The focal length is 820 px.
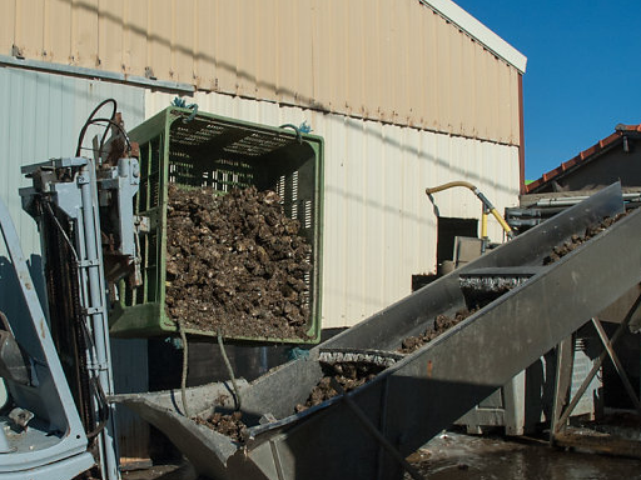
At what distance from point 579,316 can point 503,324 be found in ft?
3.70

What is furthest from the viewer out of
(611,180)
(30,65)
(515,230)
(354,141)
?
(611,180)

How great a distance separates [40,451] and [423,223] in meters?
6.66

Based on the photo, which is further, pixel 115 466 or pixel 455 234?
pixel 455 234

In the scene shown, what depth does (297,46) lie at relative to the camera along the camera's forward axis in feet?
29.5

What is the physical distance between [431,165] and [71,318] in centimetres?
603

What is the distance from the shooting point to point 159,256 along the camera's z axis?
534cm

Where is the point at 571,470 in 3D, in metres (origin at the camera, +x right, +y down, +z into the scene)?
(2.35, 2.18, 7.94)

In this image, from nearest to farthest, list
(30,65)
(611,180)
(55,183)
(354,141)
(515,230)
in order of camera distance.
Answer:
(55,183) < (30,65) < (354,141) < (515,230) < (611,180)

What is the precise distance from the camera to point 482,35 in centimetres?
1142

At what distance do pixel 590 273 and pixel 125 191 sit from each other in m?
3.60

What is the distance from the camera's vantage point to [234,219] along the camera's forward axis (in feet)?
19.5

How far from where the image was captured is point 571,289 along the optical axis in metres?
6.25

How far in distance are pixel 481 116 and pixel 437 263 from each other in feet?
7.11

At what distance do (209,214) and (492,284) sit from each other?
2360mm

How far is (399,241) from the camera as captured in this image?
10.1m

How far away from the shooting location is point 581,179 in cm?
1828

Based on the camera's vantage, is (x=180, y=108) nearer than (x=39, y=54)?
Yes

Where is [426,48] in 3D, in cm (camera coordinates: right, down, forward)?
(130, -239, 1054)

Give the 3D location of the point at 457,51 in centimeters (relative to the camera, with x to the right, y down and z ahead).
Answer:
(176, -245, 1105)

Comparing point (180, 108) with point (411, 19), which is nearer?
point (180, 108)

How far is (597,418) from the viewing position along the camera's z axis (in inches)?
412

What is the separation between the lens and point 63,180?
536 centimetres
